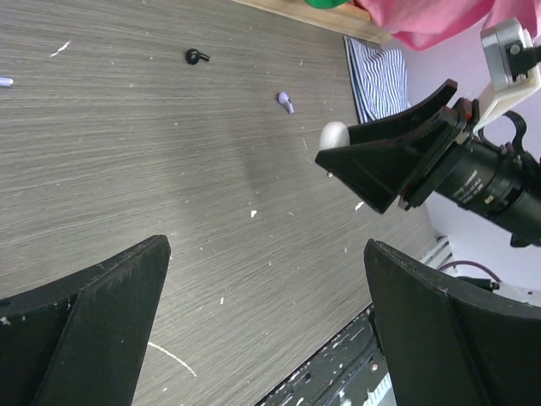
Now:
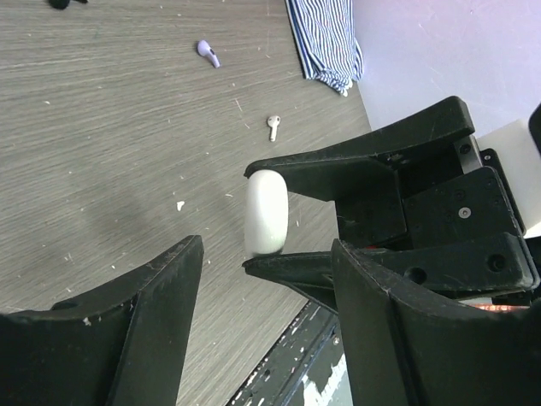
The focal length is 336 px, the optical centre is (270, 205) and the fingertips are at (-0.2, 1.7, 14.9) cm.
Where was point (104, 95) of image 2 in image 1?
[211, 123]
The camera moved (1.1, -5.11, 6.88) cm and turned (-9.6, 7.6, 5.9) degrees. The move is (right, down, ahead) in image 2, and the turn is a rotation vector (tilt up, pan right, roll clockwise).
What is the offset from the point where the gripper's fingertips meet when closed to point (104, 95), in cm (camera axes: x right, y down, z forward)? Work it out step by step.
In image 1: (211, 123)
Lens distortion: small
With the camera's turn undone = (211, 123) rotated by (9.6, -7.6, -5.9) degrees = (147, 66)
Disparity in x = 147 - 104 = 43 px
Pixels from centre = 147 - 270 = -123 px
Depth = (focal length * move right - pixels from centre * move ahead) / disparity = (336 * 1.1 - (-123) * 6.88) / 43 = (369.6 - (-846.24)) / 43 = 1215.84 / 43 = 28.3 cm
Right of the camera ≈ -14.2 cm
Down from the camera ≈ -9.4 cm
Offset = (right, down, depth) - fingertips = (-14.2, -9.4, 28.3) - (-0.2, 1.7, 14.9) = (-14.0, -11.1, 13.4) cm
Would the fingertips close on that exact spot? no
